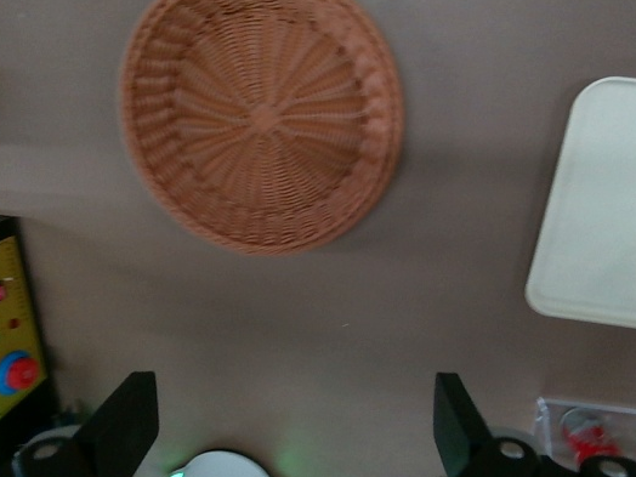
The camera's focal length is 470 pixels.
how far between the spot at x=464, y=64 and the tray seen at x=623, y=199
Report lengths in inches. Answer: Approximately 8.7 in.
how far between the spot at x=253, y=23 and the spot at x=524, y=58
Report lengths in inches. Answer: Approximately 10.9 in.
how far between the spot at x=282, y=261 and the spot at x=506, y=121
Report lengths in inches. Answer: Approximately 11.9 in.
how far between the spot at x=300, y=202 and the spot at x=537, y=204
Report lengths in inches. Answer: Approximately 10.3 in.
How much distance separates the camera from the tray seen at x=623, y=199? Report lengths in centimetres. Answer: Its depth is about 48.2 cm.
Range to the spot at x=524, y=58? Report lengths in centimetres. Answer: 45.4 cm, roughly.
